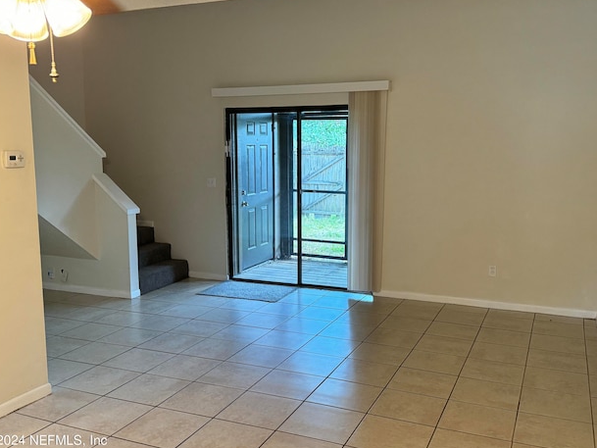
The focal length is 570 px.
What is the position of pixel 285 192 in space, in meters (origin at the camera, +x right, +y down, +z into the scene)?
(-0.14, -0.35, 6.35)

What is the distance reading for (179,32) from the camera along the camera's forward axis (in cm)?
636

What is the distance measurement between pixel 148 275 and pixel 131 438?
3.19 metres

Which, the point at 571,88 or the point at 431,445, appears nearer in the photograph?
the point at 431,445

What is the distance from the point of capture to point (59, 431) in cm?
307

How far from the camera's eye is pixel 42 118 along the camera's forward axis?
17.1ft

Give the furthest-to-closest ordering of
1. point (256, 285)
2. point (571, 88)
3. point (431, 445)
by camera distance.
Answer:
point (256, 285) → point (571, 88) → point (431, 445)

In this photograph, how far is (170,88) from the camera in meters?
6.50

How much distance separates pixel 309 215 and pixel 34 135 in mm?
2825

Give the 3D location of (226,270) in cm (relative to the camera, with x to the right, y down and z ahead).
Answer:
(-83, 53, 655)

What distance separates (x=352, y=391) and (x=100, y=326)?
2.45m

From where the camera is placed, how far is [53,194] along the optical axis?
18.0 feet

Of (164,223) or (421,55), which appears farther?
(164,223)

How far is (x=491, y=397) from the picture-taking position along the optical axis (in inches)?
136

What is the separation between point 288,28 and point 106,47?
237 centimetres

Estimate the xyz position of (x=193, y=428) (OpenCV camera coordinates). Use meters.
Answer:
(-0.57, 1.12, 3.09)

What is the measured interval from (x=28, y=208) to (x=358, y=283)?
338cm

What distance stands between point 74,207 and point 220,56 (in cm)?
223

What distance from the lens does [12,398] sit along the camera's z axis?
3321 millimetres

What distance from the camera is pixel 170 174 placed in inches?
261

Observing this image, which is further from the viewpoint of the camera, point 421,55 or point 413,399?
point 421,55

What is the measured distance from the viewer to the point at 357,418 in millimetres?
3200

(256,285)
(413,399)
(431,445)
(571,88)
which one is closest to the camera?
(431,445)
